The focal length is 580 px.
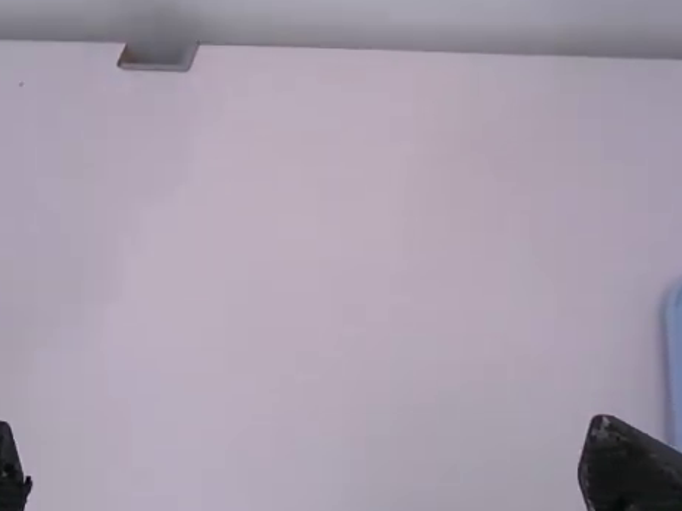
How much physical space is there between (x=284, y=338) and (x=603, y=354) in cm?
17.6

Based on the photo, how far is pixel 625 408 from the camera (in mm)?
309

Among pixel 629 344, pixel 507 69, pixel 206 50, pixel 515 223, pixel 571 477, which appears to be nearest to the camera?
pixel 571 477

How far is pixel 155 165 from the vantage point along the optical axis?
406 mm

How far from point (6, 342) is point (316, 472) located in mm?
209

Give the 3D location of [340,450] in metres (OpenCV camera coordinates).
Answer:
(-0.001, 0.102, 0.306)

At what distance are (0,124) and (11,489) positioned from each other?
0.433 m

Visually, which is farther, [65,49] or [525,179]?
[65,49]

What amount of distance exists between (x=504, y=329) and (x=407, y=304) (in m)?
0.056

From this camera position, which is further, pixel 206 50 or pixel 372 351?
pixel 206 50

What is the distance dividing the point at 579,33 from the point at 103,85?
0.371 metres

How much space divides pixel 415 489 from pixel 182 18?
1.319 feet

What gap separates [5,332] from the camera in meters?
0.349

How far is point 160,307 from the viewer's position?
0.351 m

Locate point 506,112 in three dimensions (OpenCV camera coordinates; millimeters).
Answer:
(115, -100, 409)

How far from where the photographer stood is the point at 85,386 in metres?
0.329

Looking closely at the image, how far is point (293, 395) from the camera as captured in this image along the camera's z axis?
0.321 m

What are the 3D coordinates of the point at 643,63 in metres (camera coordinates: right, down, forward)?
(0.216, -0.138, 0.423)

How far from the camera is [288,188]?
38.9cm

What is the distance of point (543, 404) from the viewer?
312 millimetres

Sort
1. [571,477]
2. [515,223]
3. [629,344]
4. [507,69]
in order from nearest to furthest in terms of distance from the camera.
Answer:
[571,477] → [629,344] → [515,223] → [507,69]

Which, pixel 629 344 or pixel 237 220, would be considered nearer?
pixel 629 344

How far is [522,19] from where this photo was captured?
43.4cm
